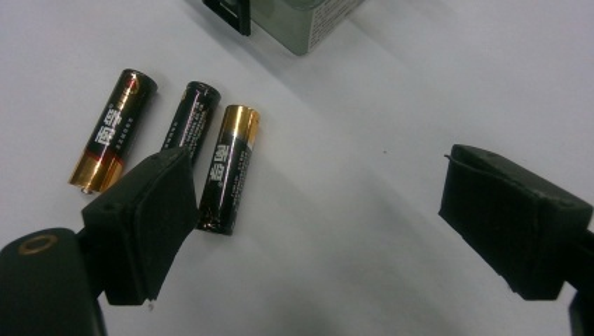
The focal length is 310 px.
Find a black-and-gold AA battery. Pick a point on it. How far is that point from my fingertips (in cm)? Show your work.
Where the fingertips would meet: at (320, 191), depth ≈ 11.2 cm
Black-and-gold AA battery: at (100, 167), depth ≈ 10.9 cm
Forward = object depth − fingertip depth = 10.9 − 11.2 = -0.3 cm
Right of the fingertips ≈ -8.0 cm
Down from the fingertips ≈ -0.9 cm
Straight-line distance = √(forward² + right² + down²) = √((-0.3)² + (-8.0)² + (-0.9)²) = 8.1 cm
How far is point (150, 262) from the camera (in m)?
0.067
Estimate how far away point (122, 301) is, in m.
0.065
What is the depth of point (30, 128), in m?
0.123
